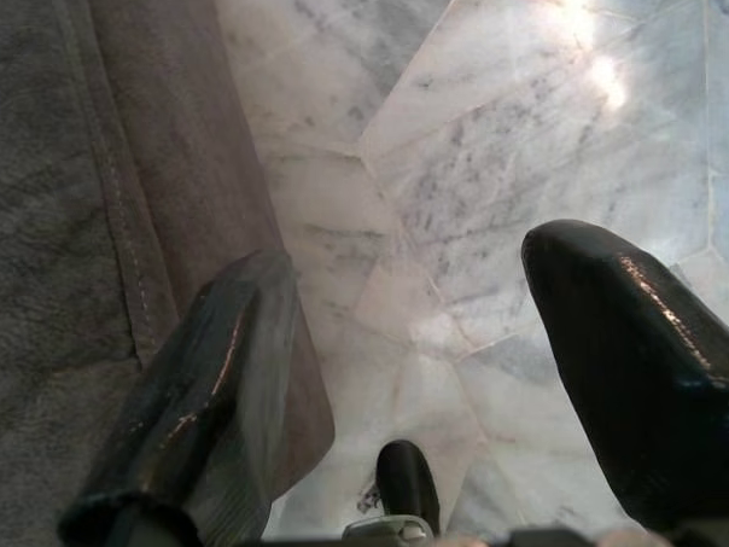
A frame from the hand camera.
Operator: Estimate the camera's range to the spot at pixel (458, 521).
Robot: It's about 0.629 metres away.
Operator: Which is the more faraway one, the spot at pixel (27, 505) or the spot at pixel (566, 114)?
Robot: The spot at pixel (566, 114) is farther.
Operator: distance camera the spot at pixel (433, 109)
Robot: Looks like 0.719 metres.
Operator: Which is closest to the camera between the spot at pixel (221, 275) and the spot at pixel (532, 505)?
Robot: The spot at pixel (221, 275), I think.
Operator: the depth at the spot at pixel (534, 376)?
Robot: Estimated at 0.634 metres.
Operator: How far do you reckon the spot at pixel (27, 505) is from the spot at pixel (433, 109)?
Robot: Around 0.685 metres, point to point.
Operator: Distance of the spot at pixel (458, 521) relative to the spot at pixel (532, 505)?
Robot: About 0.097 metres apart.
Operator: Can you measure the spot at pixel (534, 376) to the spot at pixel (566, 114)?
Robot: Estimated: 0.364 metres.
